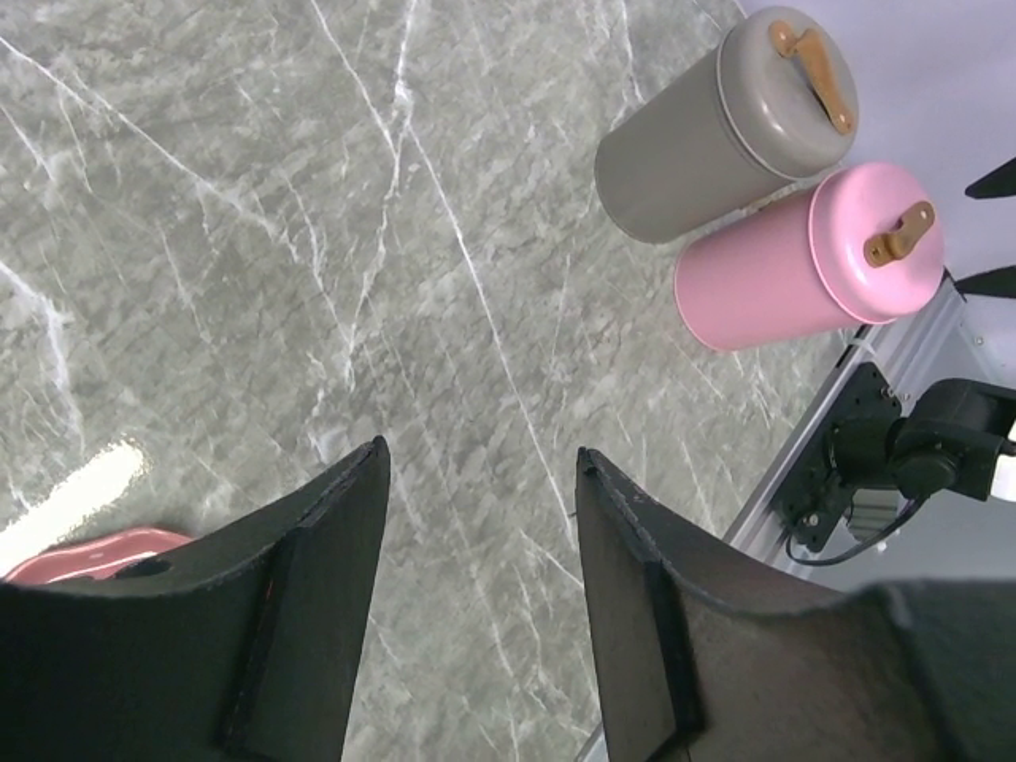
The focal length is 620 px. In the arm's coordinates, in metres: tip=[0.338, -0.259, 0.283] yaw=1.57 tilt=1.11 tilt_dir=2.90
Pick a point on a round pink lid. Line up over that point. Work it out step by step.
Round pink lid: at (859, 202)
Going straight down, the gripper lands at: (313, 478)
Gap right in the picture ≈ 0.300 m
Gap up in the picture ≈ 0.176 m
Picture right, in the arm's axes = (cos(yaw), sin(yaw)) = (cos(1.57), sin(1.57)) = (0.001, 1.000)
Picture up, in the arm's axes = (-sin(yaw), cos(yaw)) = (-1.000, 0.001)
Move = gap right × picture right + gap up × picture up = 0.300 × (0.001, 1.000) + 0.176 × (-1.000, 0.001) = (-0.176, 0.300) m
New position = tip + move = (0.338, -0.259) + (-0.176, 0.300) = (0.162, 0.041) m
Distance to move = √((-0.176)² + 0.300²) = 0.348 m
Already lined up (within 0.02 m)? 0.348 ≥ 0.02, so no
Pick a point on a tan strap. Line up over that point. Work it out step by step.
Tan strap: at (810, 48)
Going straight down, the gripper lands at: (313, 478)
Gap right in the picture ≈ 0.244 m
Gap up in the picture ≈ 0.255 m
Picture right, in the arm's axes = (cos(yaw), sin(yaw)) = (cos(1.57), sin(1.57)) = (0.001, 1.000)
Picture up, in the arm's axes = (-sin(yaw), cos(yaw)) = (-1.000, 0.001)
Move = gap right × picture right + gap up × picture up = 0.244 × (0.001, 1.000) + 0.255 × (-1.000, 0.001) = (-0.255, 0.244) m
New position = tip + move = (0.338, -0.259) + (-0.255, 0.244) = (0.083, -0.015) m
Distance to move = √((-0.255)² + 0.244²) = 0.353 m
Already lined up (within 0.02 m)? 0.353 ≥ 0.02, so no
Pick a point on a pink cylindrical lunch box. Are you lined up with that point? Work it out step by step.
Pink cylindrical lunch box: at (845, 253)
Going straight down, the gripper lands at: (313, 478)
Gap right in the picture ≈ 0.291 m
Gap up in the picture ≈ 0.143 m
Picture right, in the arm's axes = (cos(yaw), sin(yaw)) = (cos(1.57), sin(1.57)) = (0.001, 1.000)
Picture up, in the arm's axes = (-sin(yaw), cos(yaw)) = (-1.000, 0.001)
Move = gap right × picture right + gap up × picture up = 0.291 × (0.001, 1.000) + 0.143 × (-1.000, 0.001) = (-0.143, 0.291) m
New position = tip + move = (0.338, -0.259) + (-0.143, 0.291) = (0.195, 0.032) m
Distance to move = √((-0.143)² + 0.291²) = 0.324 m
Lined up (within 0.02 m)? 0.324 ≥ 0.02, so no
